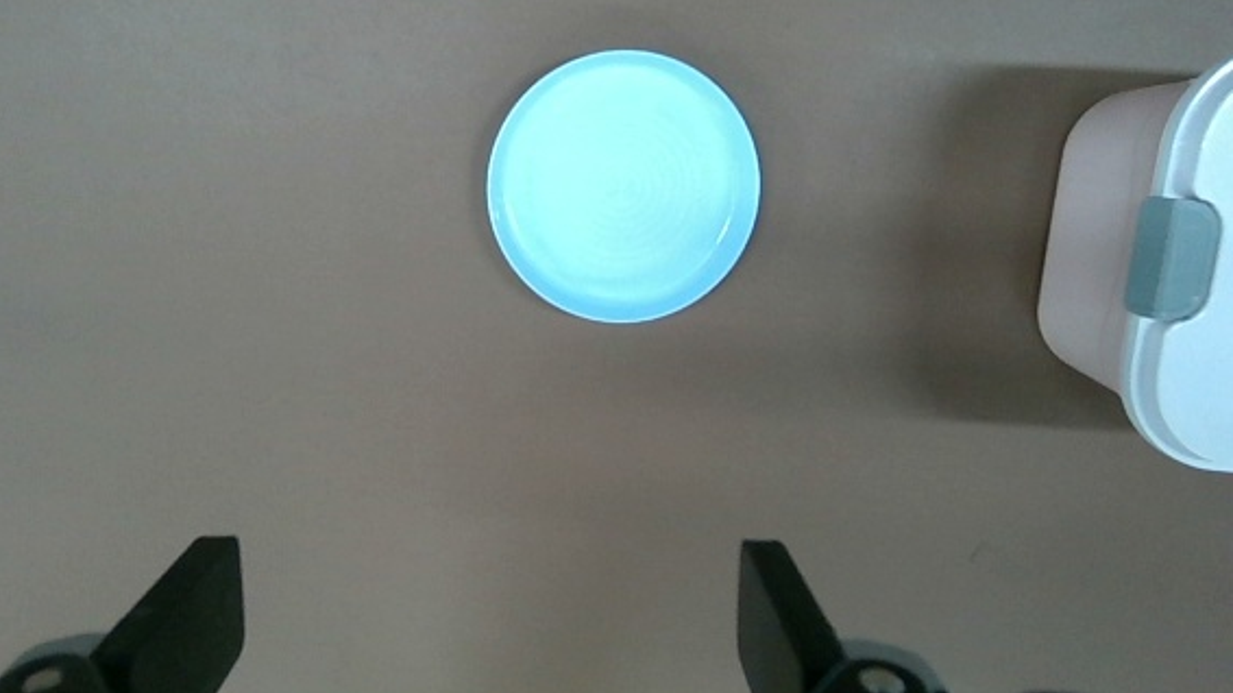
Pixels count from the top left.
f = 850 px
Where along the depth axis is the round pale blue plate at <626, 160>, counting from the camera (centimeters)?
Roughly 59 cm.
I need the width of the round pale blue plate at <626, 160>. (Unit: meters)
Roughly 0.19 m.
